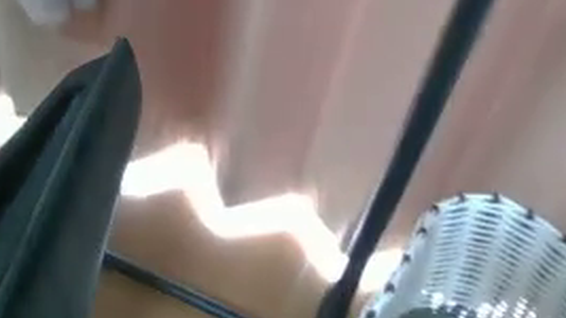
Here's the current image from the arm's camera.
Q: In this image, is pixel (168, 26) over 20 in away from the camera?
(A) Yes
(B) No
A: (A)
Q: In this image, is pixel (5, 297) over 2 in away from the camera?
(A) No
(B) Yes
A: (B)
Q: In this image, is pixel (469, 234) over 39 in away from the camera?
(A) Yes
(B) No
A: (B)
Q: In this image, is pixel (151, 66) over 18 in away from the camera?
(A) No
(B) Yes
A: (B)
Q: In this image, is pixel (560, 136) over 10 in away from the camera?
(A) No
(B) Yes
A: (B)
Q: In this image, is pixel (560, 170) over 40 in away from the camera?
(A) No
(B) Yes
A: (A)
